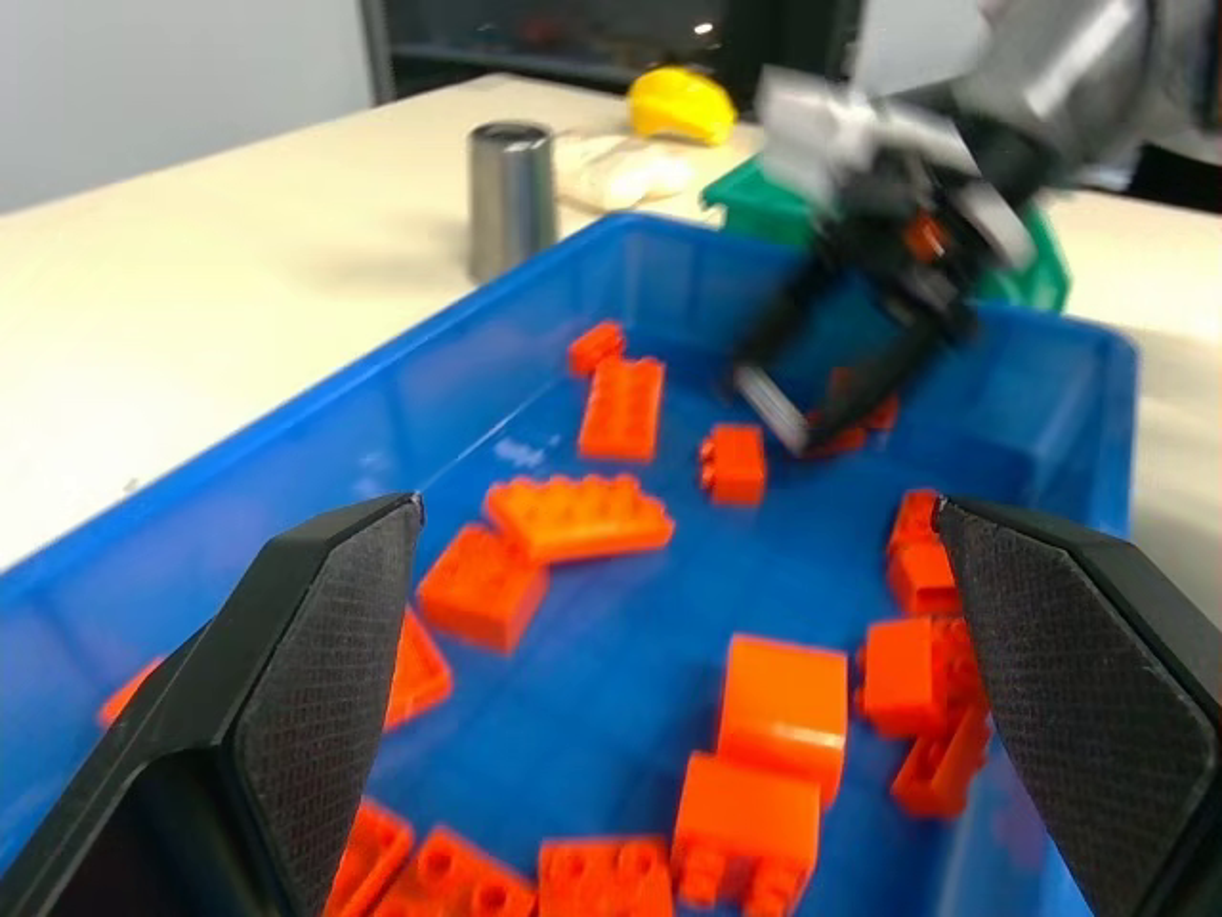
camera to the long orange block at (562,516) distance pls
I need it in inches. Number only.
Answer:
9.5
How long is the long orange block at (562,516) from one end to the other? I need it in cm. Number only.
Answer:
5.8
